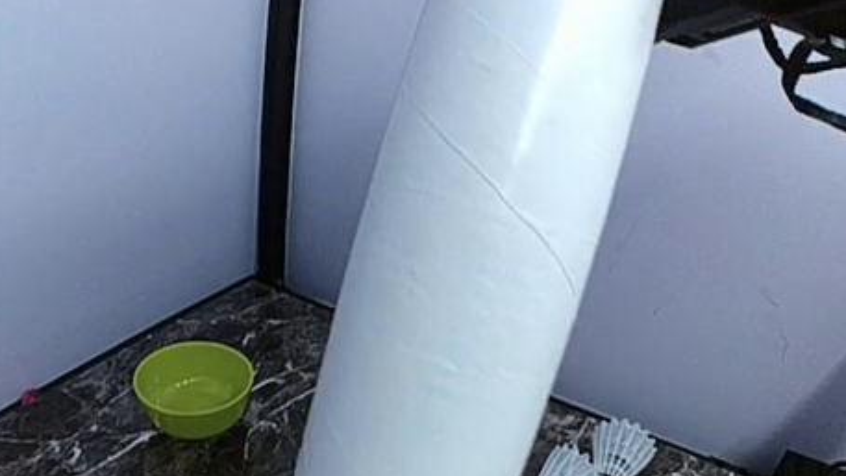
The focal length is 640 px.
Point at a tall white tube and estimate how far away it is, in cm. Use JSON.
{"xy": [508, 136], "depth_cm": 14.4}
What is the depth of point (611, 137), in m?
0.150
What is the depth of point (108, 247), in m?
0.641
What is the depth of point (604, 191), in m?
0.155
